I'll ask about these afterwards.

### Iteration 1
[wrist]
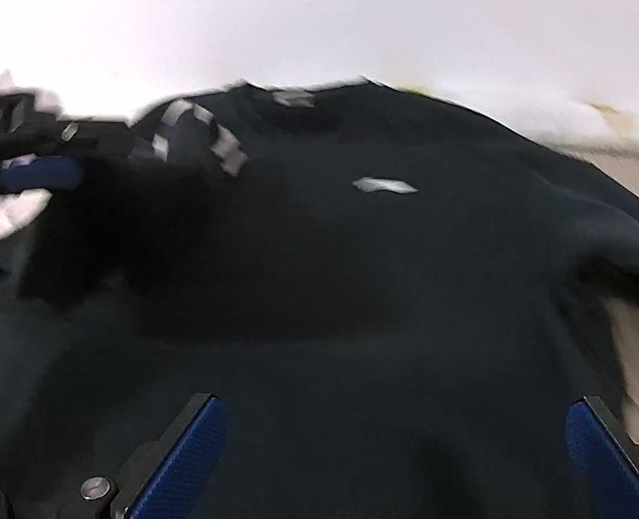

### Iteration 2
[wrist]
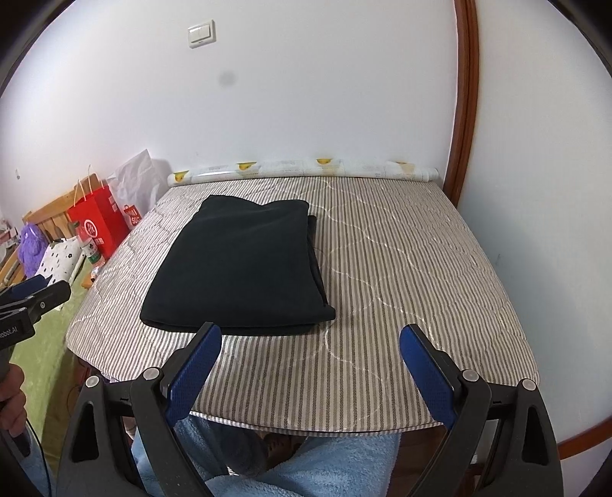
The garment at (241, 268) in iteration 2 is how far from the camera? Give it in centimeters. 33.1 centimeters
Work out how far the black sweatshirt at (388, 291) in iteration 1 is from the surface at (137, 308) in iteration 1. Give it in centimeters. 17.8 centimeters
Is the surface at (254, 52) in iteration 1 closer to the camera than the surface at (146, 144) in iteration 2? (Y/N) Y
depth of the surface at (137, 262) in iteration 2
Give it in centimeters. 43.7 centimeters
